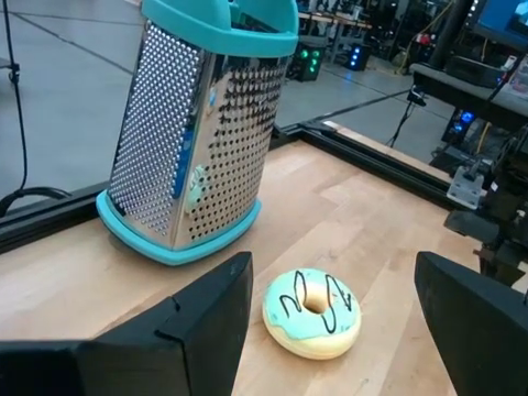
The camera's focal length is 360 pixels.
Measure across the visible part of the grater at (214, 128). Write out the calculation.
Real span ≈ 12.3 cm
Opposite edges: (125, 108), (270, 141)
Span in the image = √((270 − 125)² + (141 − 108)²) = 149 px
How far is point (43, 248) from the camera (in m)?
0.299
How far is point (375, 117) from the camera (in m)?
4.219
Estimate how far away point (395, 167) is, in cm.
63.7
